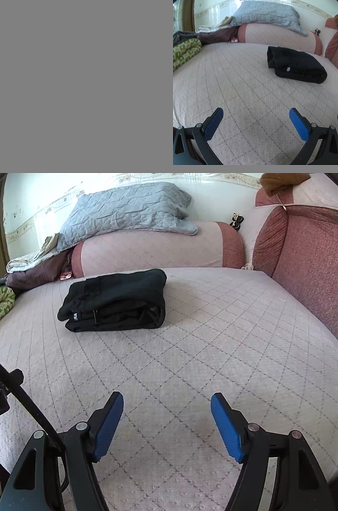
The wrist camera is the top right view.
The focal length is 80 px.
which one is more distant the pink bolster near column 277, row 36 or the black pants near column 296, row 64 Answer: pink bolster
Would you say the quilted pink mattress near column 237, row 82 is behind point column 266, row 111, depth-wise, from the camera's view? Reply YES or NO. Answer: YES.
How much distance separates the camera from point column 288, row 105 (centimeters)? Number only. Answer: 16
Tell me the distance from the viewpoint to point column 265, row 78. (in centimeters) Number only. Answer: 23
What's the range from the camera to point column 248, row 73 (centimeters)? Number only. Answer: 25
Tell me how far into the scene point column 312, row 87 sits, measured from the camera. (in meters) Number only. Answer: 0.21
